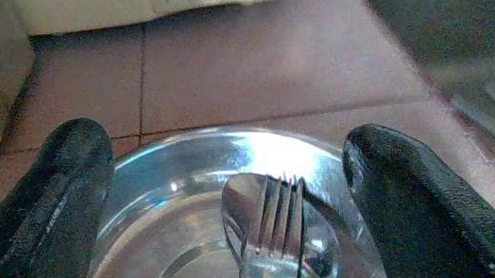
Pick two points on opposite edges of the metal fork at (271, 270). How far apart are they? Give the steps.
True span ≈ 2.3 cm
Edge pixels: (240, 267), (298, 273)
Apparent span = √((298 - 240)² + (273 - 267)²) = 58 px
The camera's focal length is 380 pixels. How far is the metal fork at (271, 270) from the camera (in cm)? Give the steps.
Distance from the camera = focal length × true span / apparent span = 380 × 2.3 / 58 = 15.1 cm
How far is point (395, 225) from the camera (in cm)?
7.9
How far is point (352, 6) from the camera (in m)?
0.313
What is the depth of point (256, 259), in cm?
15.7
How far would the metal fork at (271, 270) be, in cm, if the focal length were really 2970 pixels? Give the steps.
Distance from the camera = focal length × true span / apparent span = 2970 × 2.3 / 58 = 117.8 cm
